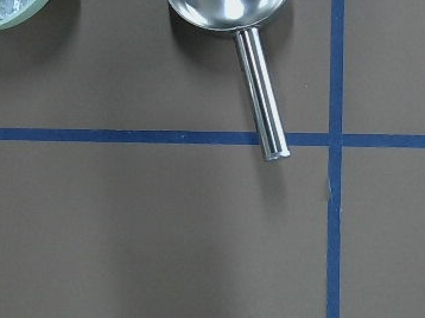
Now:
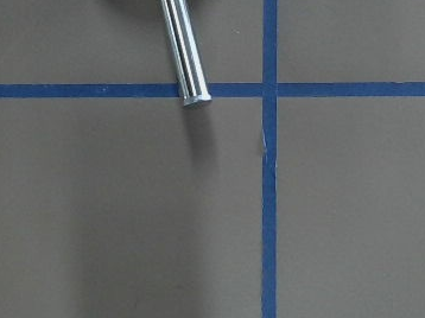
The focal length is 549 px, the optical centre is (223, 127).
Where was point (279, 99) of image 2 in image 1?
[344, 148]
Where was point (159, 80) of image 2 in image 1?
[233, 128]
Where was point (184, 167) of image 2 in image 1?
[256, 210]
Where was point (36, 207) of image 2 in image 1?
[119, 242]
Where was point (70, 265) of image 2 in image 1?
[150, 296]
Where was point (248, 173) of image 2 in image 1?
[315, 216]
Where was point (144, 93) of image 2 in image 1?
[219, 140]
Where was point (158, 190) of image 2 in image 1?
[231, 230]
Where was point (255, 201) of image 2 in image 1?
[321, 242]
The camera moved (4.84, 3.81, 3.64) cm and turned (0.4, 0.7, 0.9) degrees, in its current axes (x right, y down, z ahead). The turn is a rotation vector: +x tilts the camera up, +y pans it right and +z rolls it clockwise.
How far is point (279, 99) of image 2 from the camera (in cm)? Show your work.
Same point in image 1: (344, 148)
Lens distortion: small
With the camera's turn undone = (344, 148) rotated by (-0.4, -0.7, -0.9) degrees = (337, 150)
Parallax in x = 337 - 279 = 58 px
Pixels from centre = 337 - 223 = 114 px
Depth = (focal length · move right - pixels from centre · move ahead) / parallax = (549 · 4.84 - 114 · 3.64) / 58 = (2657.16 - 414.96) / 58 = 2242.2 / 58 = 38.7 cm
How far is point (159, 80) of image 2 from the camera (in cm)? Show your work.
Same point in image 1: (233, 128)
Lens distortion: small
With the camera's turn undone = (233, 128) rotated by (-0.4, -0.7, -0.9) degrees = (226, 132)
Parallax in x = 226 - 159 = 67 px
Pixels from centre = 226 - 223 = 3 px
Depth = (focal length · move right - pixels from centre · move ahead) / parallax = (549 · 4.84 - 3 · 3.64) / 67 = (2657.16 - 10.92) / 67 = 2646.24 / 67 = 39.5 cm
